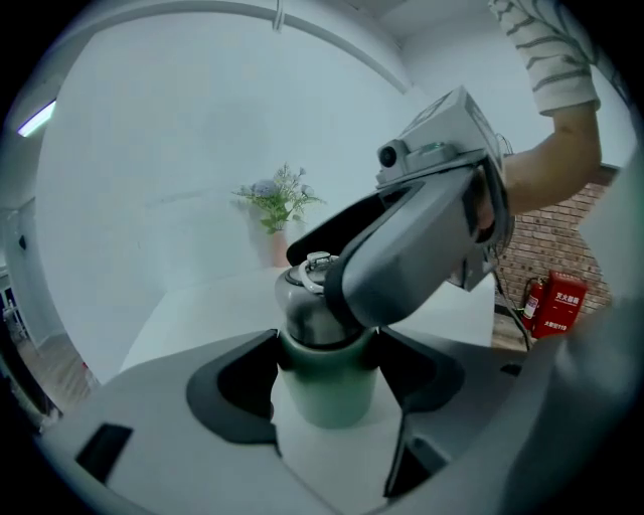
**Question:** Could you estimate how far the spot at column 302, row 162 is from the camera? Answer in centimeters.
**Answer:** It's about 54.6 cm away.

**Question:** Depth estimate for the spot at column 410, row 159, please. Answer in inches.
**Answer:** The spot at column 410, row 159 sits about 3.7 in away.

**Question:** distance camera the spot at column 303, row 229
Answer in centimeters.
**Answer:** About 59.8 cm from the camera.

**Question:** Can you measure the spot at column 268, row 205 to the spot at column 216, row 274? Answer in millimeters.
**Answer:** Roughly 282 mm.

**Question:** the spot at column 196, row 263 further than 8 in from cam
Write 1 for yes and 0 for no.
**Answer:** 1

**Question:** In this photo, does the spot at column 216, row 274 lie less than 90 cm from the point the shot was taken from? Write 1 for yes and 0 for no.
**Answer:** 1

